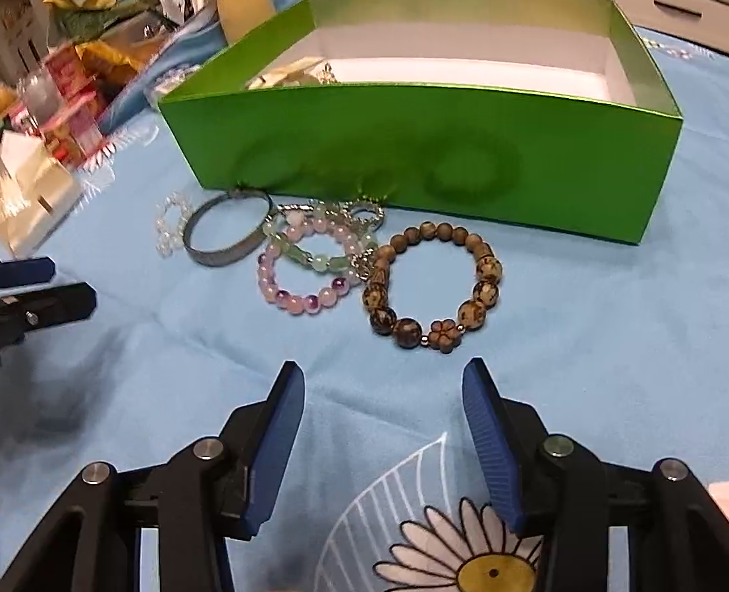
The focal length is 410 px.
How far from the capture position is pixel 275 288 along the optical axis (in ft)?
0.623

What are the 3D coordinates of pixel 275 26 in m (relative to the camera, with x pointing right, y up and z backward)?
(-0.077, 0.221, -0.277)

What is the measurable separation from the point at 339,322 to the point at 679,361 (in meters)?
0.149

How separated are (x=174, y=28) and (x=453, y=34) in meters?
0.357

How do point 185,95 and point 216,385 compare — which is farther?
point 185,95

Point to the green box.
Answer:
(426,155)

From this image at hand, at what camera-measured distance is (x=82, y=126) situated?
1.062ft

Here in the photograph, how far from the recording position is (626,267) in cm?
16.1

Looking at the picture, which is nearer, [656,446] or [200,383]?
[656,446]

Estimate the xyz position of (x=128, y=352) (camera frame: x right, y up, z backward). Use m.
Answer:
(-0.125, -0.032, -0.187)

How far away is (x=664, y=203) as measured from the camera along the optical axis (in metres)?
0.177

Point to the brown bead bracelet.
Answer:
(432,293)

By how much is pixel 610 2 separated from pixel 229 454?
36.0cm

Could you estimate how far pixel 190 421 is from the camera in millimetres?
159

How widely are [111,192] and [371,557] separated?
32.9cm

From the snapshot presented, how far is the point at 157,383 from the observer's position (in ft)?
0.569

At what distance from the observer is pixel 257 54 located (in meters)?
0.270

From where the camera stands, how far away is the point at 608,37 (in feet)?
0.761

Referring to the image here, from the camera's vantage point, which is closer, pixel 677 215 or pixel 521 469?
pixel 521 469
